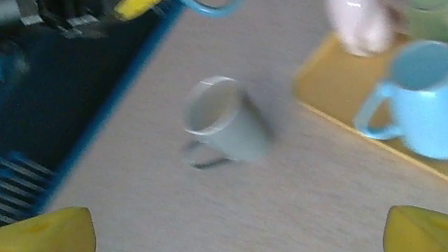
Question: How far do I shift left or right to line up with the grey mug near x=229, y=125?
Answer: Left by 0.6 cm

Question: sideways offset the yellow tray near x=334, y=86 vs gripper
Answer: Right by 12.9 cm

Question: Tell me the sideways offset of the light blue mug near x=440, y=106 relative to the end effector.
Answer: Right by 16.7 cm

